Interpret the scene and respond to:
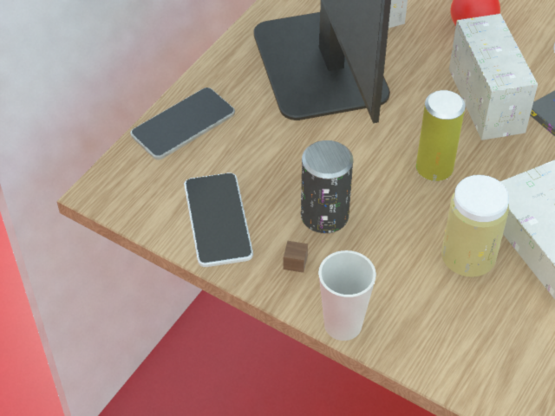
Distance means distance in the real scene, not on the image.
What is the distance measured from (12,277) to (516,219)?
1.334 meters

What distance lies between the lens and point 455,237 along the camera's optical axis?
54.12 inches

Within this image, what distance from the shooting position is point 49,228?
1717 millimetres

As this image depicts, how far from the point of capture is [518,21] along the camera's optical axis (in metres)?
1.744

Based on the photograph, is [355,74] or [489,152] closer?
[355,74]

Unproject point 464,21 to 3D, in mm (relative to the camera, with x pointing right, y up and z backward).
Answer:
(274, 274, -1594)

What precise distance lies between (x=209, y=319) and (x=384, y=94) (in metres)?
0.868

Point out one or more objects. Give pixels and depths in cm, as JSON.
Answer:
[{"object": "cup", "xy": [345, 280], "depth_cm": 134.8}, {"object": "phone", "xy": [218, 220], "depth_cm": 147.5}]

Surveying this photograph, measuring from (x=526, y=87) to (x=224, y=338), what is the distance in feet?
3.319

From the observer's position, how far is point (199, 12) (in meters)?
1.837

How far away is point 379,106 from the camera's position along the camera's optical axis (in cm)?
139.2

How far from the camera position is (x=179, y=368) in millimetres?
2250

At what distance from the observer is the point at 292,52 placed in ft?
5.524

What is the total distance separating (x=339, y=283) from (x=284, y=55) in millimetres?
471

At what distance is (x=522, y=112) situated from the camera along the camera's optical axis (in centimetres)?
155.0

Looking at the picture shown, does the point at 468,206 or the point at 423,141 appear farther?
the point at 423,141

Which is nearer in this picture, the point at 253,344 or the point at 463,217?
the point at 463,217

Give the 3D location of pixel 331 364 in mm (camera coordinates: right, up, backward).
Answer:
(112, -325, -2256)
